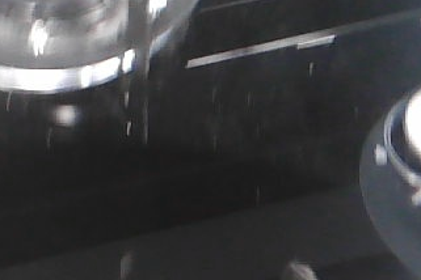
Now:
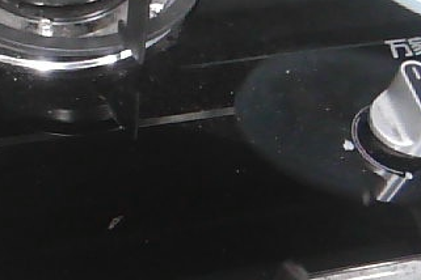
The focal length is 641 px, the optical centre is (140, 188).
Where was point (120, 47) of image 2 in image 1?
[122, 49]
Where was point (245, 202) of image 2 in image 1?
[267, 225]
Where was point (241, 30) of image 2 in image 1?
[258, 17]
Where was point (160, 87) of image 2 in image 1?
[170, 92]
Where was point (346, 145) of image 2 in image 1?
[378, 152]
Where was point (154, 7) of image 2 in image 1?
out of view
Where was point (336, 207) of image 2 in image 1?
[367, 226]
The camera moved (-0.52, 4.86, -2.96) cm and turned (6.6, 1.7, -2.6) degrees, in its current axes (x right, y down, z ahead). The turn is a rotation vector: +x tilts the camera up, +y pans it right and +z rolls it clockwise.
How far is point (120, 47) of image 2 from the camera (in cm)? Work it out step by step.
Match in image 1: (122, 49)
Lens distortion: small
Without the rotation = (122, 49) rotated by (-6.6, -1.7, 2.6) degrees = (108, 124)
Parallax in y = 124 - 47 = 77 px
Pixels from centre = 124 - 188 = -64 px
Depth = (focal length * move down - pixels from centre * move ahead) / parallax = (641 * 4.86 - (-64) * (-2.96)) / 77 = (3115.26 - 189.44) / 77 = 2925.82 / 77 = 38.0 cm
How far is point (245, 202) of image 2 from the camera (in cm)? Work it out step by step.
Match in image 1: (267, 225)
Lens distortion: small
Without the rotation = (267, 225) rotated by (-6.6, -1.7, 2.6) degrees = (245, 305)
Parallax in y = 305 - 202 = 103 px
Pixels from centre = 305 - 188 = 117 px
Depth = (focal length * move down - pixels from centre * move ahead) / parallax = (641 * 4.86 - 117 * (-2.96)) / 103 = (3115.26 - (-346.32)) / 103 = 3461.58 / 103 = 33.6 cm
